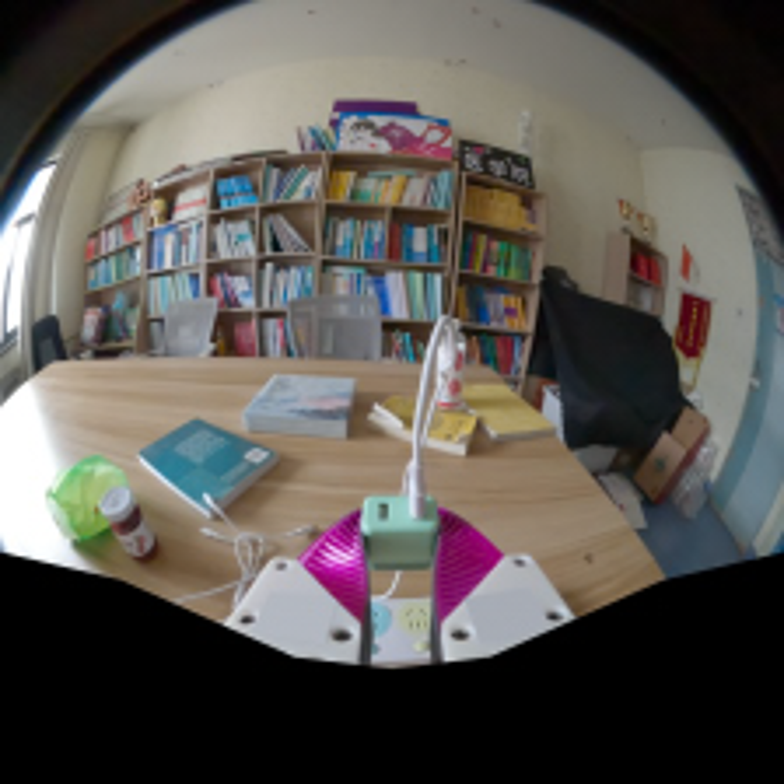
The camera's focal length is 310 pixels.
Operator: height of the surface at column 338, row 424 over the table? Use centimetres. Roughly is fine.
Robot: 3 cm
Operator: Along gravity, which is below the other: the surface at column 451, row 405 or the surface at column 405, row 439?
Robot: the surface at column 405, row 439
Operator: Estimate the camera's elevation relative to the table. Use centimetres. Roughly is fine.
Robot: 31 cm
